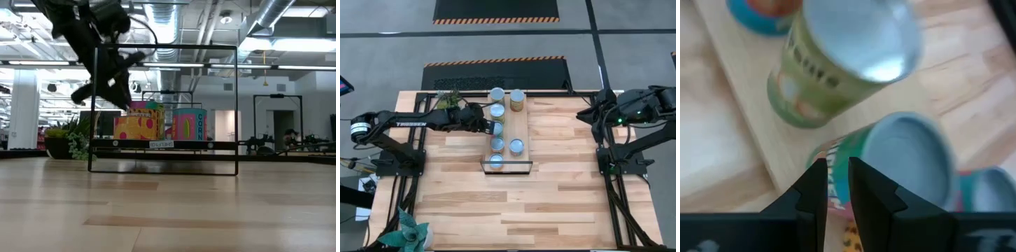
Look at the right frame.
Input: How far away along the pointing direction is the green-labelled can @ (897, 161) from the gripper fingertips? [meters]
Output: Looks like 0.020 meters.
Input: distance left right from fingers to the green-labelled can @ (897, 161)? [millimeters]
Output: 37 millimeters to the right, more or less.
